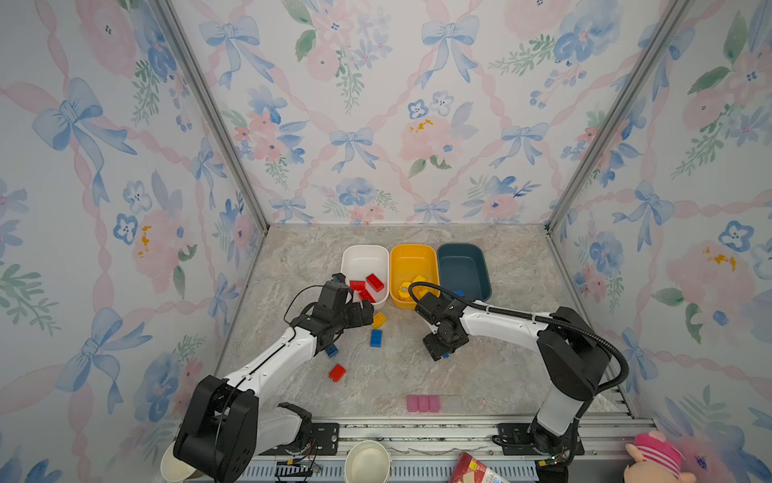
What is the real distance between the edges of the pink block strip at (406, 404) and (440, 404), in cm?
9.1
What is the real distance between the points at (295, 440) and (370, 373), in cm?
27.0
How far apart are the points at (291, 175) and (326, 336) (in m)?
0.69
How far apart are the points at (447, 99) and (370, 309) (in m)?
0.65
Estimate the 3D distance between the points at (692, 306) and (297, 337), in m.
0.87
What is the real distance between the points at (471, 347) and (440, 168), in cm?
61.4
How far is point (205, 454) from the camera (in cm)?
41.4
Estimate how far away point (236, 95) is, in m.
0.88
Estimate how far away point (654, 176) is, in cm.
78.6
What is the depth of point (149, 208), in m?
0.66
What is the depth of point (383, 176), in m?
1.09
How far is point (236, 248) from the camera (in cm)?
106.7
